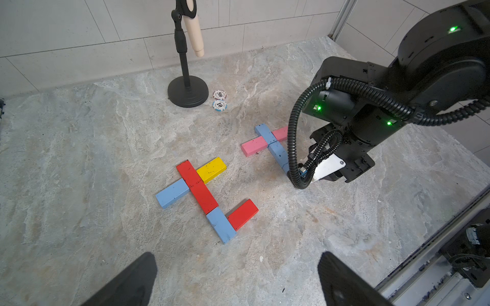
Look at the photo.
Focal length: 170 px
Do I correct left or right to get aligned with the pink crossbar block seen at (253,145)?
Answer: right
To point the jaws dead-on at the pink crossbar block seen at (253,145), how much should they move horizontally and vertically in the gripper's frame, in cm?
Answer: 3.7 right, then 7.1 down
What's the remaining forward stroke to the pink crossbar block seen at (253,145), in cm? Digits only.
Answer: 32.1
